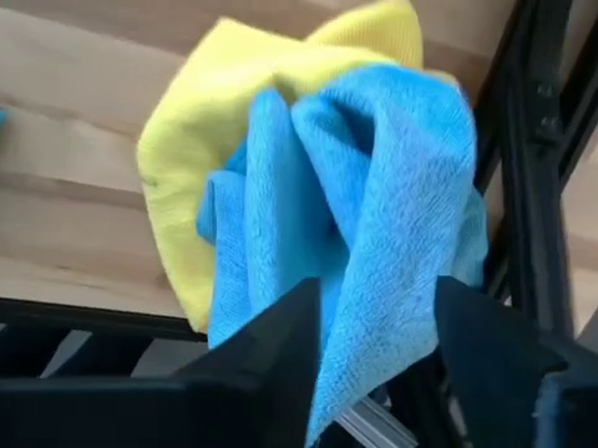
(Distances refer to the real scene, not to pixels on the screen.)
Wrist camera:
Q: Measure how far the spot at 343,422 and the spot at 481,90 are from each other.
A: Just about 23.4 cm.
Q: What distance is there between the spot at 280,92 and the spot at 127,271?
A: About 17.7 cm, straight-line.
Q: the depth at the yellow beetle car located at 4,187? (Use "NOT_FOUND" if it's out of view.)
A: NOT_FOUND
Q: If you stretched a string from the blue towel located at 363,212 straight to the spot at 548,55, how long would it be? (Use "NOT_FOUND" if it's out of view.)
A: About 15.5 cm.
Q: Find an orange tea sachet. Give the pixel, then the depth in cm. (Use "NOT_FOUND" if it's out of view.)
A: NOT_FOUND
